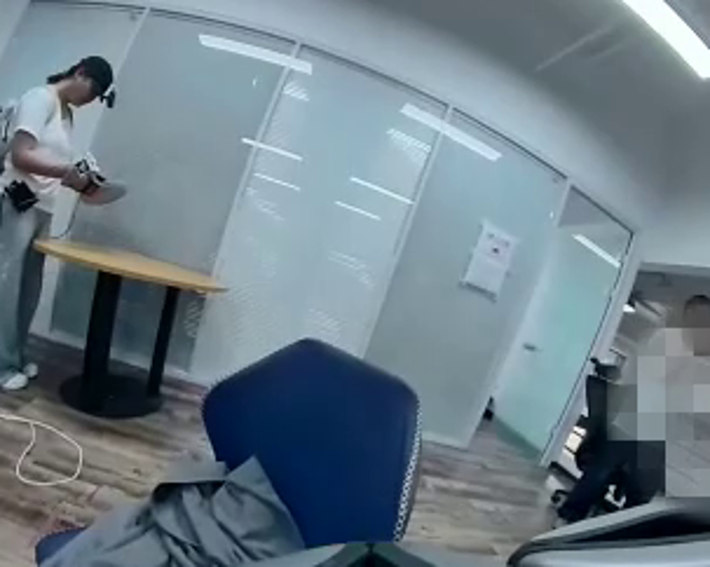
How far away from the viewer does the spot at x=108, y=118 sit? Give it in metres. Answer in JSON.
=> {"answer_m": 2.06}
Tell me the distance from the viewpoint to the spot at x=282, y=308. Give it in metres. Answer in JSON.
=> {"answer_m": 2.29}
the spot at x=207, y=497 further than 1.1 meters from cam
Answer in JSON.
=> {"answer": false}
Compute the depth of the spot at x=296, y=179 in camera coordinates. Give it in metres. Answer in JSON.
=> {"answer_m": 2.28}
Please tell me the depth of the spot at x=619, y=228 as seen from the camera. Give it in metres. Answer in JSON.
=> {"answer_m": 2.83}
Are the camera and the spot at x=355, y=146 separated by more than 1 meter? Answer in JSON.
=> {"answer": true}
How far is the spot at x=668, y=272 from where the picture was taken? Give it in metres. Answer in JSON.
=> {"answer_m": 2.59}
